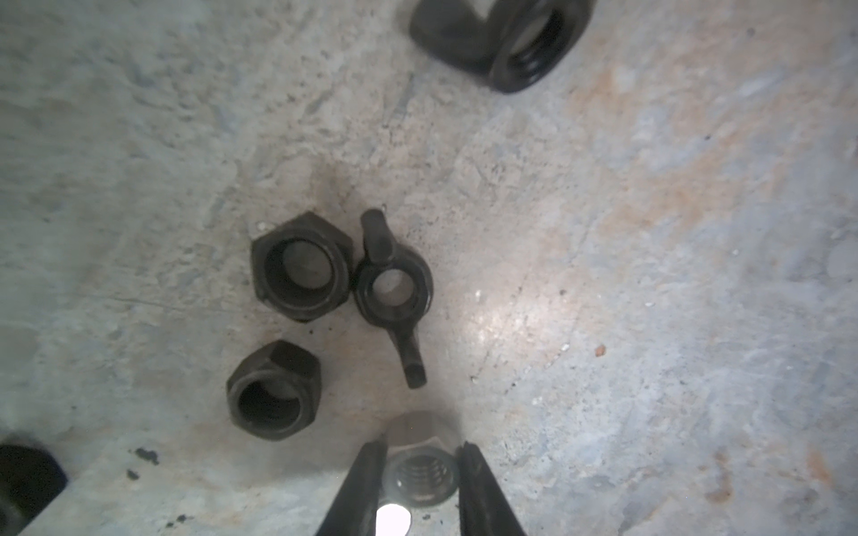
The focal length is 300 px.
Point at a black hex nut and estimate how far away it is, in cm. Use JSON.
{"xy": [302, 300], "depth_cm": 7.0}
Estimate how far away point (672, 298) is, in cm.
9.2
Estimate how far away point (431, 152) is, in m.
0.072
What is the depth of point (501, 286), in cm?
8.5
